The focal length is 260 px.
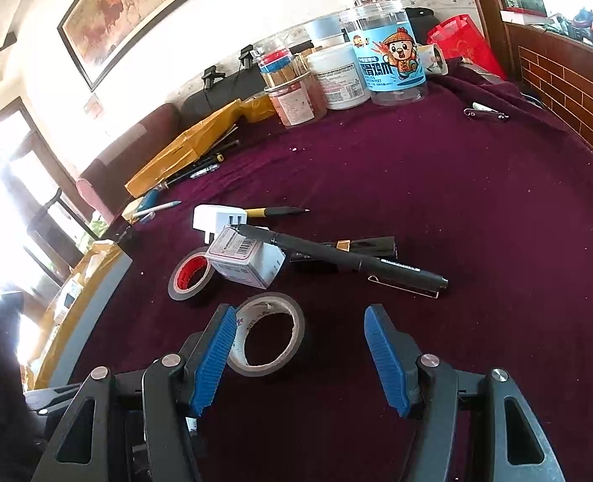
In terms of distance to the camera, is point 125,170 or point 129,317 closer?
point 129,317

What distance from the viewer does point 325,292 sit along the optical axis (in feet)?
0.571

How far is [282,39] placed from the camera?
4.164 feet

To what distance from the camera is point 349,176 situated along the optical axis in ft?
0.835

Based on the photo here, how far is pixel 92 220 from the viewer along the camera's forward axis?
2.229 meters

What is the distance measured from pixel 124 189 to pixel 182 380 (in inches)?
63.26

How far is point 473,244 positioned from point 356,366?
0.367ft

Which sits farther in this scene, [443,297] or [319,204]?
[319,204]

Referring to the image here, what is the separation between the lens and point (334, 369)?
13.4 cm

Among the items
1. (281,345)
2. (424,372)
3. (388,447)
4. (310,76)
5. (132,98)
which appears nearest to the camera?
(424,372)

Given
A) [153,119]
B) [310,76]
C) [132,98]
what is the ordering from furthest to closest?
[132,98], [153,119], [310,76]

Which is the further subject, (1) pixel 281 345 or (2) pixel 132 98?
(2) pixel 132 98

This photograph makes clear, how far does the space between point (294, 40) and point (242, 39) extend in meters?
0.344

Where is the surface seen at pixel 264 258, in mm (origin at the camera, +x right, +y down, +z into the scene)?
(-23, 13, 188)

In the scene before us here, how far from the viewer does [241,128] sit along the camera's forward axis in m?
0.556

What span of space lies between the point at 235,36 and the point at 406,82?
158.2 centimetres

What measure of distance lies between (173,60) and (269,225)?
197.4 centimetres

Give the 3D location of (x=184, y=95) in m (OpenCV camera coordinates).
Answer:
(-0.864, -1.122, 1.633)

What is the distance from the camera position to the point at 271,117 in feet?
1.714

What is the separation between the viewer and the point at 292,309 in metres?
0.151

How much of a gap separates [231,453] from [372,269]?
14.6 cm

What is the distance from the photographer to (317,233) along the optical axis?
21.6 centimetres

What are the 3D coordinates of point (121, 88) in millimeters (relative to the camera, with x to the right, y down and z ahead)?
(-1519, -1331, 1571)
